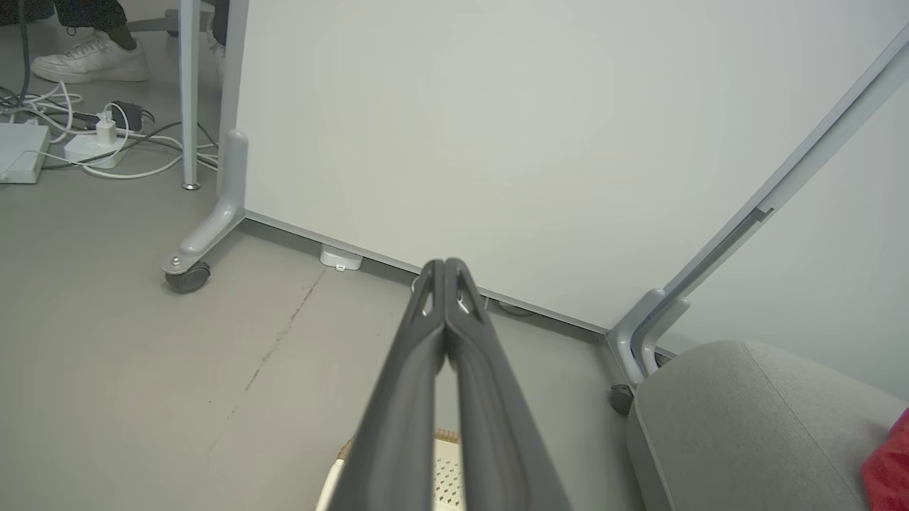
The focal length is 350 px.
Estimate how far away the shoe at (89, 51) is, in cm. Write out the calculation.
Actual size ≈ 13.7 cm
Edges: (89, 36), (90, 81)
Size in pixels = √((90 − 89)² + (81 − 36)²) = 45 px
Distance from the camera = focal length × actual size ÷ size in pixels = 350 × 13.7 ÷ 45 = 106.6 cm
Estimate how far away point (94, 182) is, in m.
0.73
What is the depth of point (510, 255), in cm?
76.8
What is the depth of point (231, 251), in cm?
72.7
